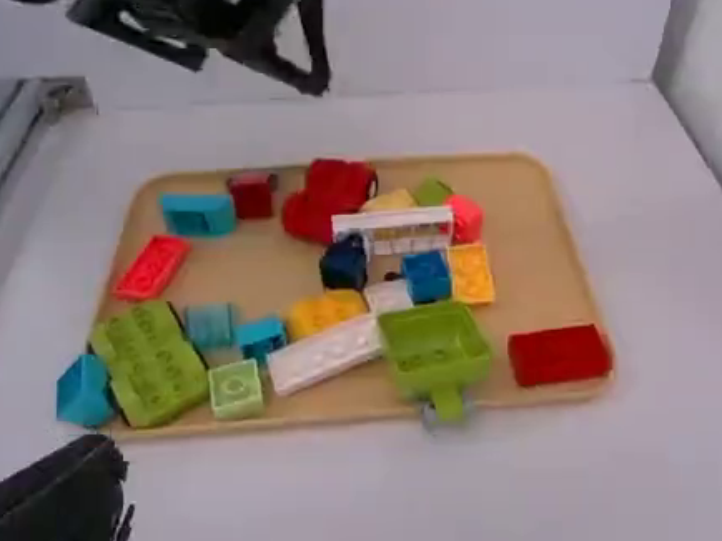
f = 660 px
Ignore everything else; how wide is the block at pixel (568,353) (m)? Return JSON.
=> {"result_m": 0.037}
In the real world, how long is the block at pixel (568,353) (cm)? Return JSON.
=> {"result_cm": 7.0}
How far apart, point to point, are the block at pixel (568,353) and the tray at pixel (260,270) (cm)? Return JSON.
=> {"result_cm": 25.4}
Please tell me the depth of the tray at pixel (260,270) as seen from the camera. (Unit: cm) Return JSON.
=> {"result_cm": 53.5}
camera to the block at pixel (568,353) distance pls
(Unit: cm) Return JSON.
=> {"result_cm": 45.6}
